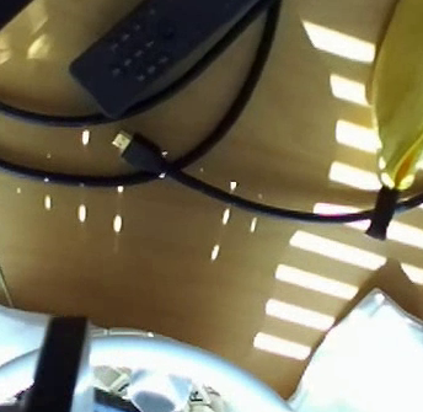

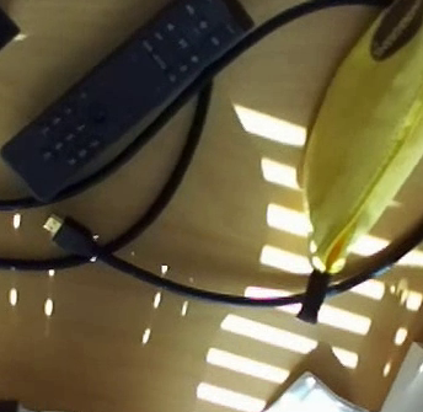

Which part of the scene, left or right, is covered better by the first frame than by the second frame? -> left
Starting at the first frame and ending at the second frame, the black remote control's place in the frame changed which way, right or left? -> left
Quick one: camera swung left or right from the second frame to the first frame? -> left
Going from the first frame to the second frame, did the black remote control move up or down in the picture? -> down
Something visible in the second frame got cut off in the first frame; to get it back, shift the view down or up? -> up
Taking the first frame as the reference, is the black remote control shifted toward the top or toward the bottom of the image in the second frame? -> toward the bottom
